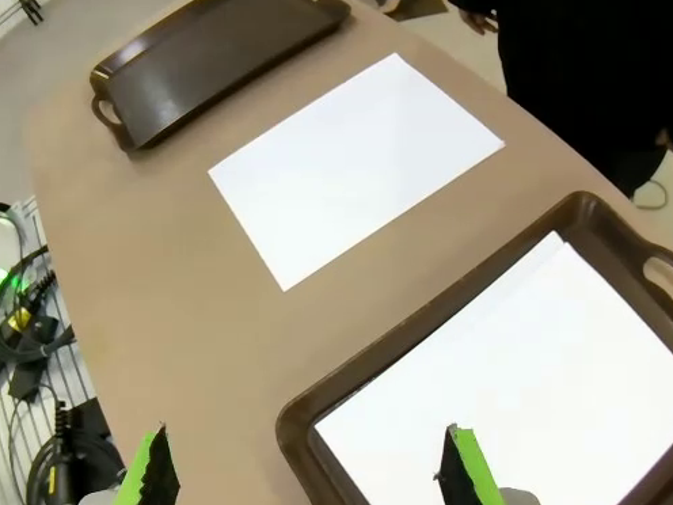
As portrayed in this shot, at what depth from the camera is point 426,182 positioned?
51.1 cm

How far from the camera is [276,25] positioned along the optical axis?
2.303 feet

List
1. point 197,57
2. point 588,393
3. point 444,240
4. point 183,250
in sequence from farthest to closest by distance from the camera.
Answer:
point 197,57 > point 183,250 > point 444,240 > point 588,393

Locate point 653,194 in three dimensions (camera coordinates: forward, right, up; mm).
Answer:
(1303, 978, 195)

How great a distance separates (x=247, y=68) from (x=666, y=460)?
681 millimetres

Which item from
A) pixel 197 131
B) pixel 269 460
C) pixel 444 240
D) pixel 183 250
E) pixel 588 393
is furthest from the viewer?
pixel 197 131

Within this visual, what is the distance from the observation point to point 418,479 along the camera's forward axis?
374mm

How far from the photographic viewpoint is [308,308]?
18.95 inches

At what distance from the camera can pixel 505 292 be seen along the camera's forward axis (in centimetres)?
42.7

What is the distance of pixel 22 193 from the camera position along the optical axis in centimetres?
194.4

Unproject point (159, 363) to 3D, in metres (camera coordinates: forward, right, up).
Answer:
(0.495, -0.189, -0.117)

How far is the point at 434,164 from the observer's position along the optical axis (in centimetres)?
51.8

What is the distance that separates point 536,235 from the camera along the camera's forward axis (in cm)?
43.5

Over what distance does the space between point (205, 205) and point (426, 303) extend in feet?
0.952

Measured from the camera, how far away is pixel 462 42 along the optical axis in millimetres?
1860

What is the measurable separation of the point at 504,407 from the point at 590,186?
242mm

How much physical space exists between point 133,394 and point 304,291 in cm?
21.8

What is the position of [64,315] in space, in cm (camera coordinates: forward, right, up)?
(71.0, -43.8, -9.6)

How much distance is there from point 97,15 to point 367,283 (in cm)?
292.2

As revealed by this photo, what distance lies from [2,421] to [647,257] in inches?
36.37

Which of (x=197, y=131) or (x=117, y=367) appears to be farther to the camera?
(x=197, y=131)

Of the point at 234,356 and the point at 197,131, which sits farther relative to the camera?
the point at 197,131

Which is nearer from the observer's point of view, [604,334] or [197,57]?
[604,334]
